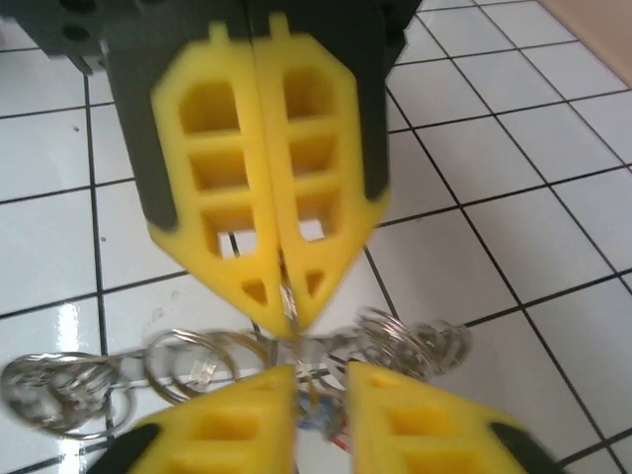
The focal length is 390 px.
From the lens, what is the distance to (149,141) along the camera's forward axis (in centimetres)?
7.3

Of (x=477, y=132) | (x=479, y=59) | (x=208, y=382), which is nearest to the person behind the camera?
(x=208, y=382)

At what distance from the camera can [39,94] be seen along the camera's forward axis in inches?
14.59

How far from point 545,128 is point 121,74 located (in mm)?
455

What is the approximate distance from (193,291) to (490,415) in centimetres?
24.8

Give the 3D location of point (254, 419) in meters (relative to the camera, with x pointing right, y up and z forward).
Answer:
(-0.011, -0.032, 0.070)

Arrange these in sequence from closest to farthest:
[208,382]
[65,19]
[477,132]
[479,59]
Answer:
[65,19]
[208,382]
[477,132]
[479,59]

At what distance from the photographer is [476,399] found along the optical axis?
264mm

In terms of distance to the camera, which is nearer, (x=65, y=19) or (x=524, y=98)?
(x=65, y=19)

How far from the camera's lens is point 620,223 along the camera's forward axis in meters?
0.356

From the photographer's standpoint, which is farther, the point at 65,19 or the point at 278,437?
the point at 65,19

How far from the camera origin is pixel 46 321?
0.263m

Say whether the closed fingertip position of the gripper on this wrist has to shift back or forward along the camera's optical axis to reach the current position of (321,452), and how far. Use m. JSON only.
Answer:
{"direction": "forward", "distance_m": 0.145}

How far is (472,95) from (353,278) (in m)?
0.274

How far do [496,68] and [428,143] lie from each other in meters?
0.170

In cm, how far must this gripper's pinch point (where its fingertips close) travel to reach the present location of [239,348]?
17.7

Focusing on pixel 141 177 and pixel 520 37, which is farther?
pixel 520 37

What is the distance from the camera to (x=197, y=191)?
77 mm

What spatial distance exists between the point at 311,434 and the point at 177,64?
0.763 feet

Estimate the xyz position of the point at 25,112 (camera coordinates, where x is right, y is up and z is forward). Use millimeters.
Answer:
(-269, 119, 357)

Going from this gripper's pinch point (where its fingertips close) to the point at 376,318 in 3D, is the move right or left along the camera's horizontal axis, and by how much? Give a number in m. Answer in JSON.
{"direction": "right", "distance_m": 0.042}

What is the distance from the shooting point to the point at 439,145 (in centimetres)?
38.6

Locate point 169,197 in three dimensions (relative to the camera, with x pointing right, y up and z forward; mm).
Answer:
(-28, 9, 75)

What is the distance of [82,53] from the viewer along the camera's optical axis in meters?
0.102

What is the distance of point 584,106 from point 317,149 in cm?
49.0

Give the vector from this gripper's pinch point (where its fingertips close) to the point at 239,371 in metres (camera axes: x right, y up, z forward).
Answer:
(-0.051, -0.049, 0.156)

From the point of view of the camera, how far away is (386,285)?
0.989 ft
